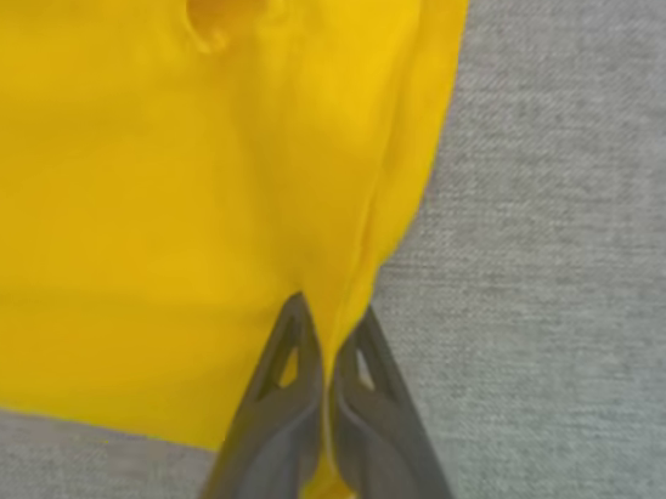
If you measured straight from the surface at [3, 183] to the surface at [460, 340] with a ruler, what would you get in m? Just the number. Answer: 0.093
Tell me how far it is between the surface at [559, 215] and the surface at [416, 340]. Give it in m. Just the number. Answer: 0.035
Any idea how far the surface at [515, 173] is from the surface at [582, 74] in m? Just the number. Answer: 0.021
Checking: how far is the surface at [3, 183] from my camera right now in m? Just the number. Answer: 0.115
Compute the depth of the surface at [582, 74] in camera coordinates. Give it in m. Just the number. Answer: 0.112
